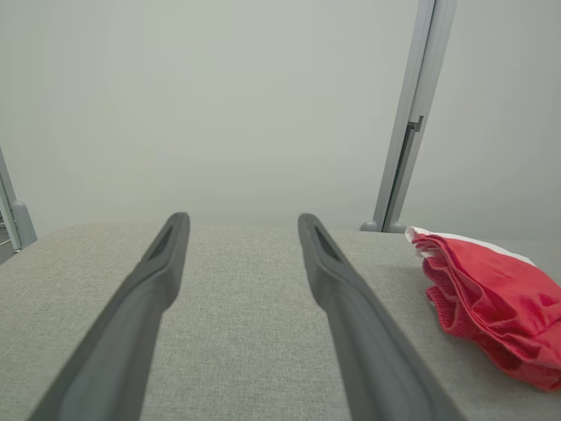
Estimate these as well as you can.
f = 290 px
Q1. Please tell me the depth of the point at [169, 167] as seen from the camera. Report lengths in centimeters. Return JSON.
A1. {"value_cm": 70.5}

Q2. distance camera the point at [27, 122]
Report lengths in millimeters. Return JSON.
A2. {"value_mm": 652}

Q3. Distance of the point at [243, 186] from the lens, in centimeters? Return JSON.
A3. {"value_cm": 72.7}

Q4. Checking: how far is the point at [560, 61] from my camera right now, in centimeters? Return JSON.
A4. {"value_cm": 60.0}

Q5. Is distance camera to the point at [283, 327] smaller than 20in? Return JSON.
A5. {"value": true}

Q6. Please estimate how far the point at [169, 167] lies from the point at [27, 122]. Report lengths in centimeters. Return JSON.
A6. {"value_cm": 38.5}

